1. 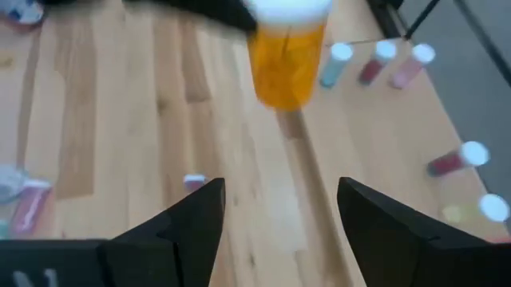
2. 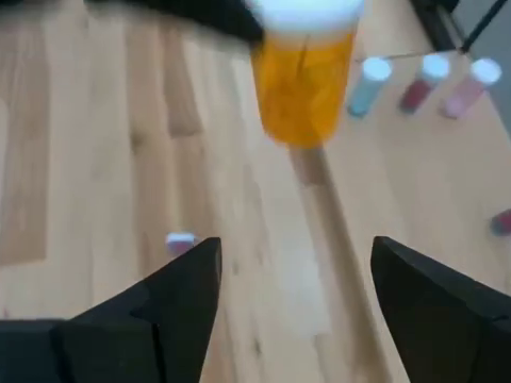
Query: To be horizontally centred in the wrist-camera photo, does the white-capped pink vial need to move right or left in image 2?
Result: left
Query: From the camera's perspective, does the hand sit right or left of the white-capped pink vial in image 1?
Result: left
